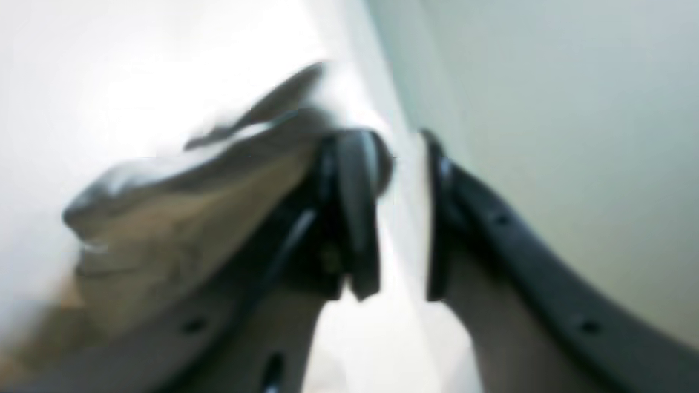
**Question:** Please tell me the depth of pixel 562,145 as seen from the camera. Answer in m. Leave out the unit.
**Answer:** 0.515

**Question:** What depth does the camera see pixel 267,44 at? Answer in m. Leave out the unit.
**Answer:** 0.510

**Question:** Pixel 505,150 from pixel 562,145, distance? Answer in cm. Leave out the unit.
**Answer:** 7.9

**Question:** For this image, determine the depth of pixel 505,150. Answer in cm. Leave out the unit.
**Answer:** 56.9

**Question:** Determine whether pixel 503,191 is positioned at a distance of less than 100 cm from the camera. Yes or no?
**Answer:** yes

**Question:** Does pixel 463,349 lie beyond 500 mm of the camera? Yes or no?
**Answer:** yes

